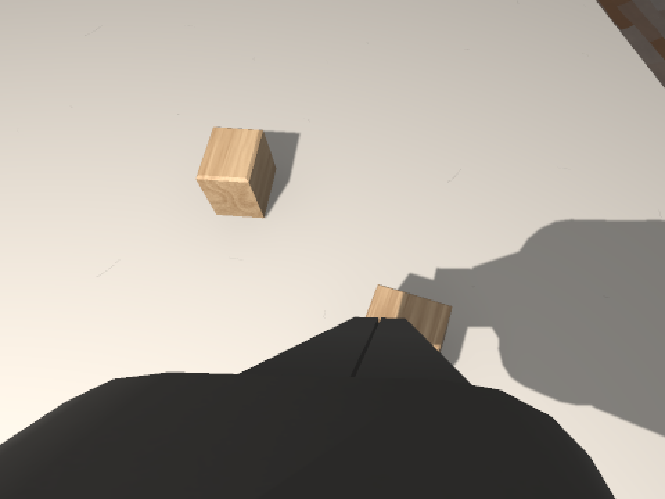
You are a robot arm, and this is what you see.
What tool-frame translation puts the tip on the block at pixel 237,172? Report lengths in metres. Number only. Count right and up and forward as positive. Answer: -0.079, 0.045, 0.112
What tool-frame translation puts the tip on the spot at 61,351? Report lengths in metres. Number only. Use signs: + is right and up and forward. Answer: -0.161, -0.040, 0.089
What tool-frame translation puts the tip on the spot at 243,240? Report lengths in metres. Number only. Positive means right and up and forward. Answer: -0.084, 0.008, 0.129
